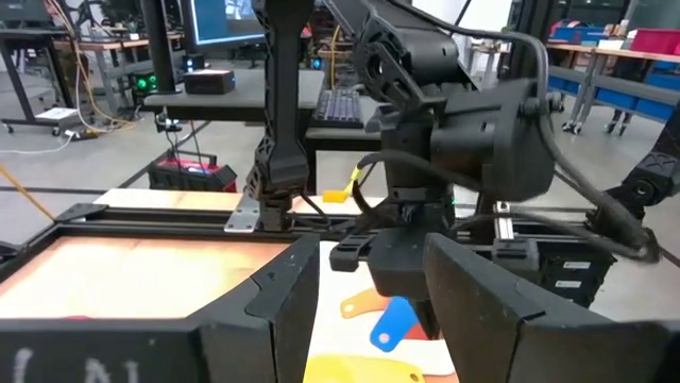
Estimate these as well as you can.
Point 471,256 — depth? 8.7 cm
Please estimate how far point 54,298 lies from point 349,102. 92.0 cm
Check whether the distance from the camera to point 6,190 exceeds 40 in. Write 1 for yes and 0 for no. 1
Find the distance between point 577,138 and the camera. 404.9 cm
